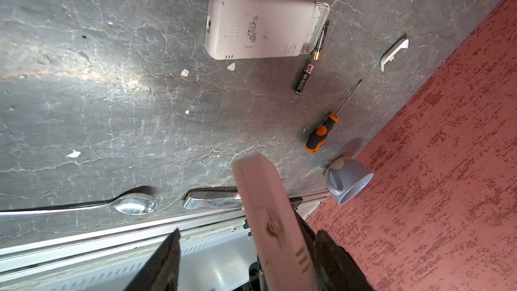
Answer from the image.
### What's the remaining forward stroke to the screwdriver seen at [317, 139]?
Roughly 28.3 centimeters ahead of the tips.

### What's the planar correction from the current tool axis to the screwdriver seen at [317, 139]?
Move the gripper 13.1 centimeters to the right and 12.6 centimeters down.

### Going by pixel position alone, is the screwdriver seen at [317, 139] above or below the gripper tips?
The screwdriver seen at [317, 139] appears above the gripper tips in the image.

